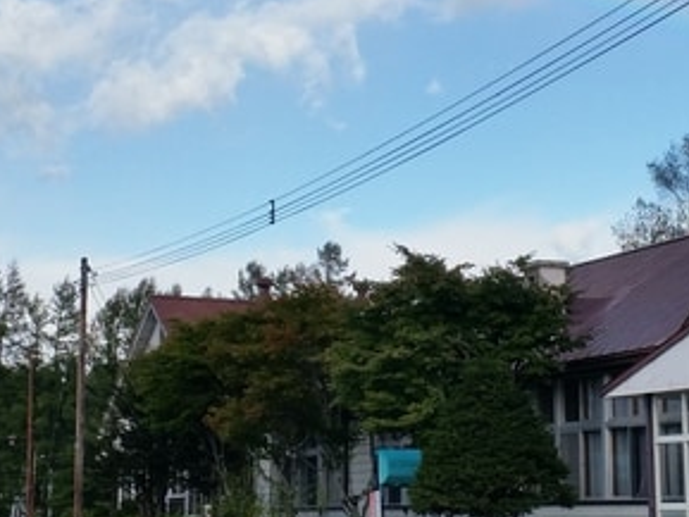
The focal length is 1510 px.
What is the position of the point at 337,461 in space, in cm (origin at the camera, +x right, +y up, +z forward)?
(-14, -452, 3396)

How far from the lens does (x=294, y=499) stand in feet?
111

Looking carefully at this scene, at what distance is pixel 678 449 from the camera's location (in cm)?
2300

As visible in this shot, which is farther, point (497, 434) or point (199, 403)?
point (199, 403)

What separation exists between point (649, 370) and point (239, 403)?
1121 centimetres

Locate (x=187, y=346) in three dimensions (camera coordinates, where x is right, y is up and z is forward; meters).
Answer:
(-3.70, -2.08, 35.98)

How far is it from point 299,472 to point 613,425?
13411 mm

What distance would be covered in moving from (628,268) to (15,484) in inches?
2040

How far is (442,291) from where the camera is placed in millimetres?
26753

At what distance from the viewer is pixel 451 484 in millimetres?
24801

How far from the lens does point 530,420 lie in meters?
25.2

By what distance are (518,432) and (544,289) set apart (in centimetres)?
331

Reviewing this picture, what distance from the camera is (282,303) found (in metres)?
31.2

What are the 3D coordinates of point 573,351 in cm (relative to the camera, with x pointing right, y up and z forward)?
(422, -171, 2772)

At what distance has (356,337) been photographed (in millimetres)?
27594

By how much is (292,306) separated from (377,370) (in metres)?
4.66

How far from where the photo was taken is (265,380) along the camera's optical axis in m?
31.0

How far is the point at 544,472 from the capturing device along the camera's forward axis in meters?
25.1

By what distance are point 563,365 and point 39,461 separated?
44.0m
